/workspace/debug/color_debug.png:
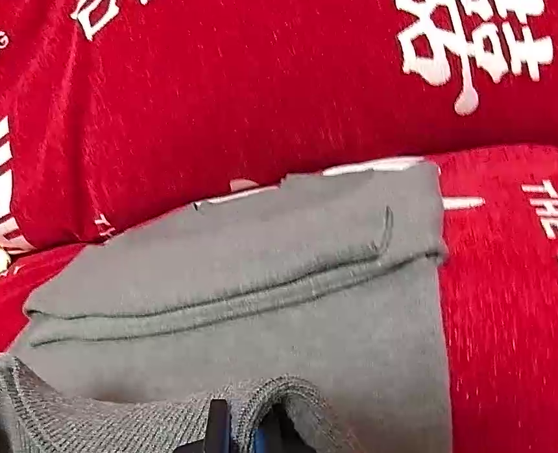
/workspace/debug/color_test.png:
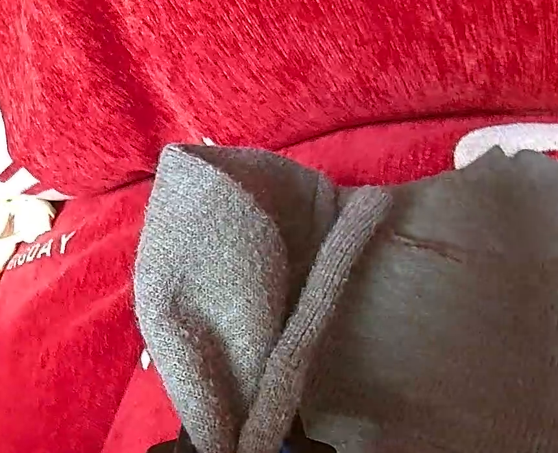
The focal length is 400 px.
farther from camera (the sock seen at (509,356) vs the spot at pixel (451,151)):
spot at pixel (451,151)
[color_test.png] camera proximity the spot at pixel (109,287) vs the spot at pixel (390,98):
spot at pixel (390,98)
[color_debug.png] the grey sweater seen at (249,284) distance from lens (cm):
26
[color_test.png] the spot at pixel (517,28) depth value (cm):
12
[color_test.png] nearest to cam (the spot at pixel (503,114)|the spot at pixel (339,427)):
spot at pixel (339,427)
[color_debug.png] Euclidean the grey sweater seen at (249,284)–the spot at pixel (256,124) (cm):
26
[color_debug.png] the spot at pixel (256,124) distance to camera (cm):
47
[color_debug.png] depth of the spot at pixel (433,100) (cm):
41
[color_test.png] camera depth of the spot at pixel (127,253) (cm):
32
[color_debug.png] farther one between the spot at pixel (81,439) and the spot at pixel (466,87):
spot at pixel (466,87)
